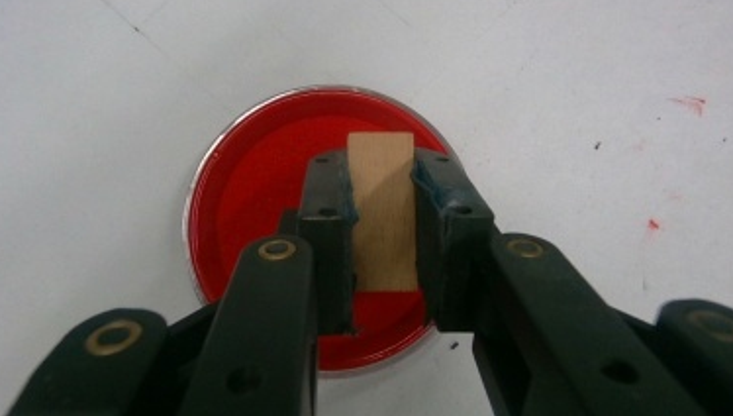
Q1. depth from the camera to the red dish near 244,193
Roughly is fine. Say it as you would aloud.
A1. Eleven centimetres

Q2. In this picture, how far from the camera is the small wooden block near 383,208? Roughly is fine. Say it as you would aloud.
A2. Ten centimetres

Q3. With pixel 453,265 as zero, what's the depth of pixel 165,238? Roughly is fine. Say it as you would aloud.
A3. Four centimetres

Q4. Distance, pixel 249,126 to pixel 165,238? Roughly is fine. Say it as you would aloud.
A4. Four centimetres

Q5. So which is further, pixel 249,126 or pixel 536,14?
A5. Pixel 536,14

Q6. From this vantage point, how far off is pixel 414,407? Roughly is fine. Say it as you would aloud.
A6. Twelve centimetres

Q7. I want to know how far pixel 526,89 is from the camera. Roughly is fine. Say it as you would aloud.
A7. Fourteen centimetres

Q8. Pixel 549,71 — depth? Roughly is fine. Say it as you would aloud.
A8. Fourteen centimetres

